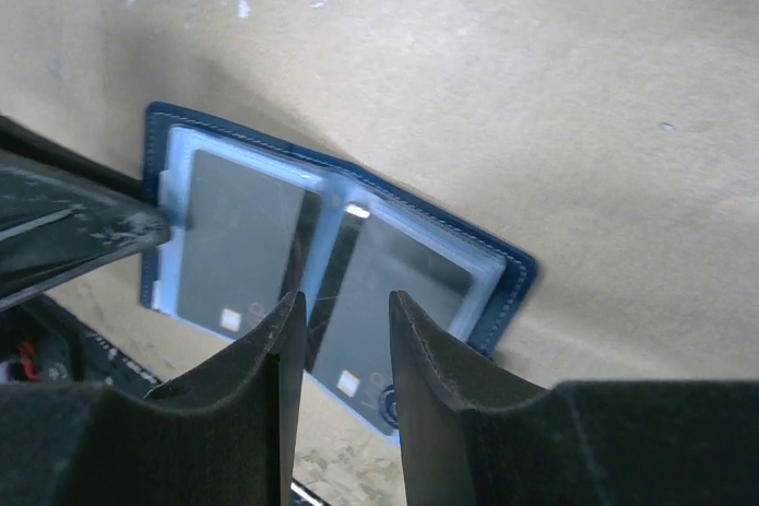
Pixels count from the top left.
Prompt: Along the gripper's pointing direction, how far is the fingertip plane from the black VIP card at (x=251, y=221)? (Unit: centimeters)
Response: approx. 4.7 centimeters

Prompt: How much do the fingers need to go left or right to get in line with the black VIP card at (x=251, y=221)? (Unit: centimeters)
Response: left by 3.9 centimeters

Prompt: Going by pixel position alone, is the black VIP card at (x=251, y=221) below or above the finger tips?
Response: above

